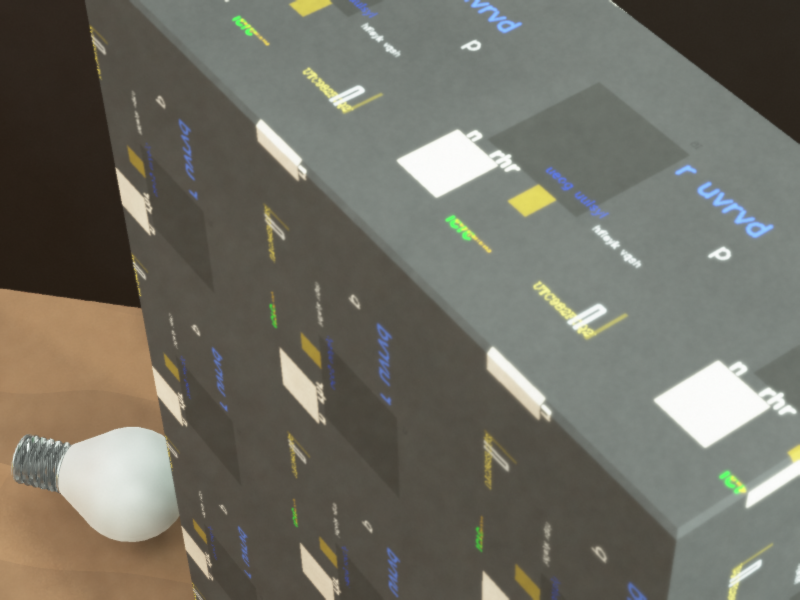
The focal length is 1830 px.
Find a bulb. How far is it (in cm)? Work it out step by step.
Pixel: (106, 479)
Endpoints: (91, 438), (98, 531)
Apparent span = √((98 − 91)² + (531 − 438)²) = 93 px
Actual span ≈ 2.4 cm
Depth = focal length × actual span / apparent span = 1830 × 2.4 / 93 = 47.2 cm
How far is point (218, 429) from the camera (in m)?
0.35
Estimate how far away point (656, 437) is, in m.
0.22
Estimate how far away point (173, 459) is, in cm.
39.1
